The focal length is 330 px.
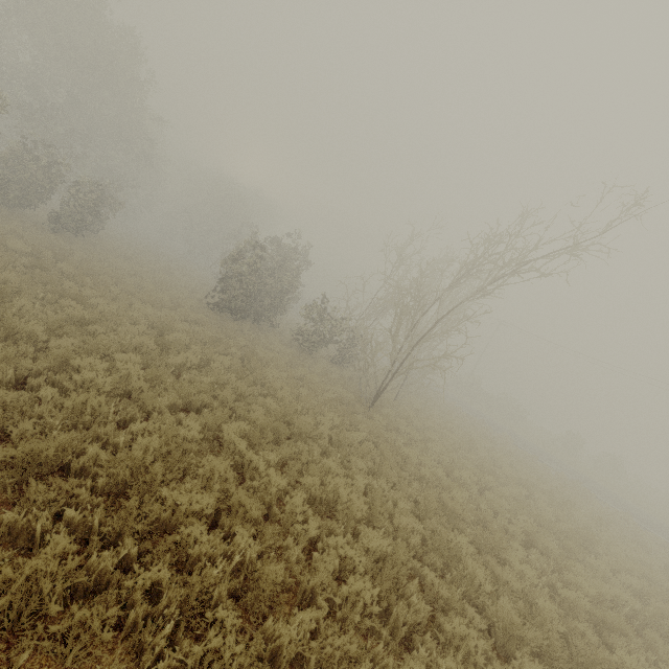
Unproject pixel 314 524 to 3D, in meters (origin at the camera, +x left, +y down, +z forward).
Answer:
(0.34, 3.19, 5.62)

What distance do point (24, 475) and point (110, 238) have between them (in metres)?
31.4

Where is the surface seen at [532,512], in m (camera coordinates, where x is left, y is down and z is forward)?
(-6.73, 6.06, 11.37)

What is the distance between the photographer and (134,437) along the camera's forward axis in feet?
19.5

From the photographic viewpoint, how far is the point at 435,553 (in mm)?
6945

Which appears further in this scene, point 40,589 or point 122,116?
point 122,116

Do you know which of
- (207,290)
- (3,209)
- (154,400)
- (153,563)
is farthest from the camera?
(207,290)

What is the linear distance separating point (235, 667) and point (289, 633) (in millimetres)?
827

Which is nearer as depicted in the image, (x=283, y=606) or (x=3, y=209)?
(x=283, y=606)

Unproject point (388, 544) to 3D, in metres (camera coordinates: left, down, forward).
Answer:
(-0.98, 3.80, 6.07)

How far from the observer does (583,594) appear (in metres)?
7.83

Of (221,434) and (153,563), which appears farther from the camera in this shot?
(221,434)

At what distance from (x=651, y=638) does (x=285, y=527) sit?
8475 millimetres

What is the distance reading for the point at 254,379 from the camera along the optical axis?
462 inches

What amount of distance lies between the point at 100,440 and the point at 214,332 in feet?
30.7

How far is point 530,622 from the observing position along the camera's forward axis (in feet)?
20.4

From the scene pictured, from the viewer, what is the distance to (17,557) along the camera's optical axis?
343 cm

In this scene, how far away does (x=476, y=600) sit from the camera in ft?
20.1

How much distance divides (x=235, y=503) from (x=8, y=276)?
9.84m

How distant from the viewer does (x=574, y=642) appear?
5867mm

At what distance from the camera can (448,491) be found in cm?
1052

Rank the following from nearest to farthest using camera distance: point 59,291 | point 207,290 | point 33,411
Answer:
point 33,411 → point 59,291 → point 207,290
